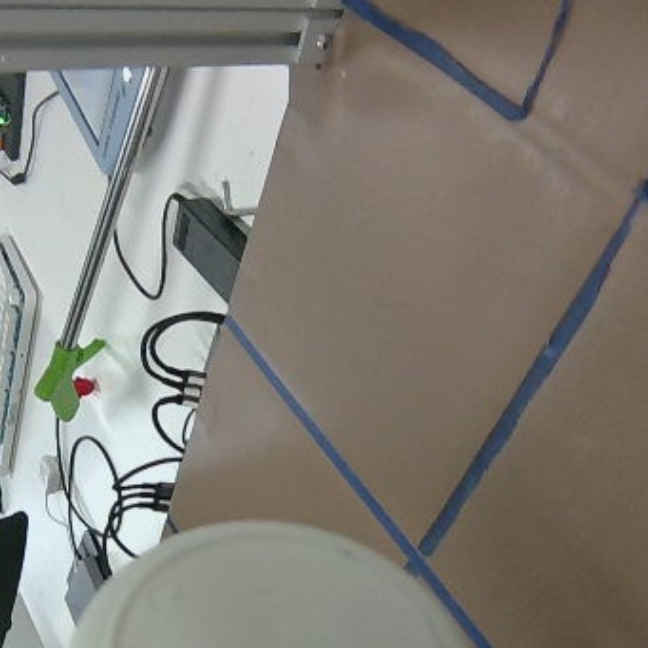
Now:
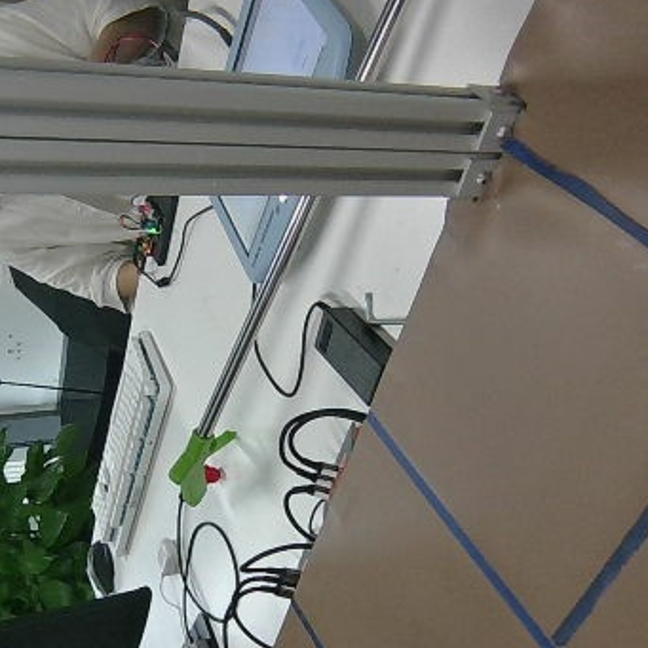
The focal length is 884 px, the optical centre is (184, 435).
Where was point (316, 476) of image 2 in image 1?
[183, 384]
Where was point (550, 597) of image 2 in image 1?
[414, 506]
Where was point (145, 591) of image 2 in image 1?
[20, 517]
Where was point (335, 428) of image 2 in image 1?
[201, 332]
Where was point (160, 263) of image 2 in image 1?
[13, 157]
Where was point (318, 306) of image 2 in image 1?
[174, 198]
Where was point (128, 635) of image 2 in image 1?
[8, 563]
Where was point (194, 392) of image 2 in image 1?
[59, 299]
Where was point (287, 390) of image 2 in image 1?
[152, 292]
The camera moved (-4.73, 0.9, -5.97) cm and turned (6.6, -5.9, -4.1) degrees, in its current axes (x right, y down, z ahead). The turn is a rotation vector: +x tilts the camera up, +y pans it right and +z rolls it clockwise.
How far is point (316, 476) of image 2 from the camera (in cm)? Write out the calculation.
In image 1: (183, 384)
Lens distortion: small
Without the rotation = (183, 384) rotated by (-6.6, 5.9, 4.1) degrees = (274, 489)
Parallax in x = 274 - 316 = -42 px
Pixels from centre = 274 - 184 = 90 px
Depth = (focal length × move right - pixels from centre × move ahead) / parallax = (884 × (-4.73) - 90 × (-5.97)) / (-42) = (-4181.32 - (-537.3)) / (-42) = -3644.02 / (-42) = 86.8 cm
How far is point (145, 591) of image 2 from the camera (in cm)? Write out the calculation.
In image 1: (20, 517)
Lens distortion: small
Without the rotation = (20, 517) rotated by (-6.6, 5.9, 4.1) degrees = (102, 611)
Parallax in x = 102 - 145 = -43 px
Pixels from centre = 102 - 184 = -82 px
Depth = (focal length × move right - pixels from centre × move ahead) / parallax = (884 × (-4.73) - (-82) × (-5.97)) / (-43) = (-4181.32 - 489.54) / (-43) = -4670.86 / (-43) = 108.6 cm
